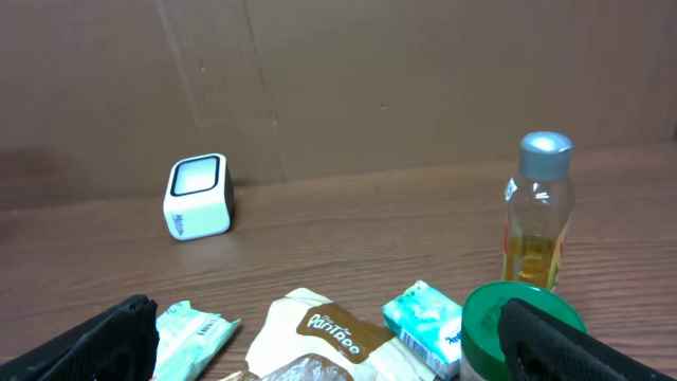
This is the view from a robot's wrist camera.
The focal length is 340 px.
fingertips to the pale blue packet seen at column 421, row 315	21.6 cm
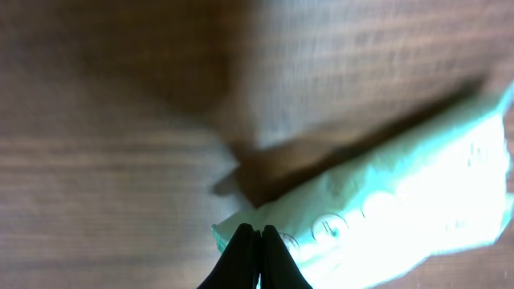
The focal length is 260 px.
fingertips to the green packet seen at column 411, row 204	6.8 cm
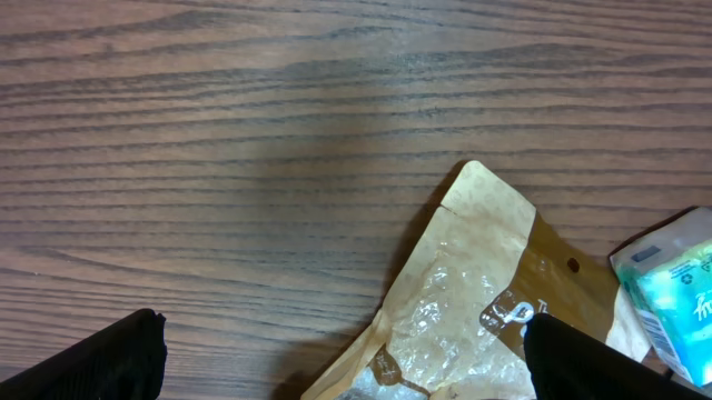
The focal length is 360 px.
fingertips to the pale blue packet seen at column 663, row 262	15.9 cm
